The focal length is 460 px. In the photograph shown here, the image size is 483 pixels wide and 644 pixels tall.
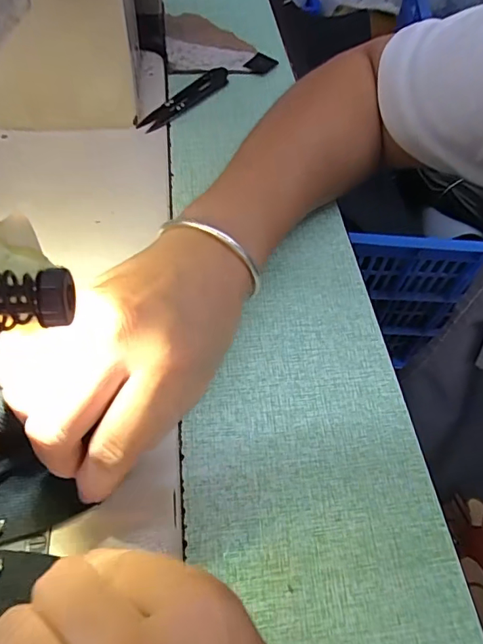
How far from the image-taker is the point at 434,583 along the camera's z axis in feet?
0.64

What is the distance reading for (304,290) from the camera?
279 mm

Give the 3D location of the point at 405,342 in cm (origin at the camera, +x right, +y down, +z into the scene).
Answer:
(26.3, 3.2, 74.0)

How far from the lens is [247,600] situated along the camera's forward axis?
0.610 ft

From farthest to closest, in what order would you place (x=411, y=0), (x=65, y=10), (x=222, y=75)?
(x=411, y=0)
(x=222, y=75)
(x=65, y=10)

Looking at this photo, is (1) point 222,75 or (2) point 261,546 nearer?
(2) point 261,546

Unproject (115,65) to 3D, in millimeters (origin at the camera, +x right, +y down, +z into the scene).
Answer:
(-91, -186, 333)

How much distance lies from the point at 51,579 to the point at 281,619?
0.309 ft

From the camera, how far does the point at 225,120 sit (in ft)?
1.22

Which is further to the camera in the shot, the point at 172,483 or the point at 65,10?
the point at 65,10

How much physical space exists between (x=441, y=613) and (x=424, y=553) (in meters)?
0.02

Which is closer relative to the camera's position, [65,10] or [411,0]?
[65,10]

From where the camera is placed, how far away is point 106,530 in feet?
0.64

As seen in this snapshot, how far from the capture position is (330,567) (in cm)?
19.5

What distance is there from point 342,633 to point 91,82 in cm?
36.6

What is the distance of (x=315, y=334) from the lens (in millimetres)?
261

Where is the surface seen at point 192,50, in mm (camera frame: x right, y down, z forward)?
(-44, -246, 418)

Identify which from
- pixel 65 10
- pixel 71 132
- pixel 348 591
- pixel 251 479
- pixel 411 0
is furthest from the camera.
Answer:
pixel 411 0

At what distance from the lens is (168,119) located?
1.175ft

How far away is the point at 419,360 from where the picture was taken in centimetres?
29.4

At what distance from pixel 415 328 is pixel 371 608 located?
1.895 feet

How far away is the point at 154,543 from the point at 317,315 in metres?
0.15

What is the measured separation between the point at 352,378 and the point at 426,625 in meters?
0.11
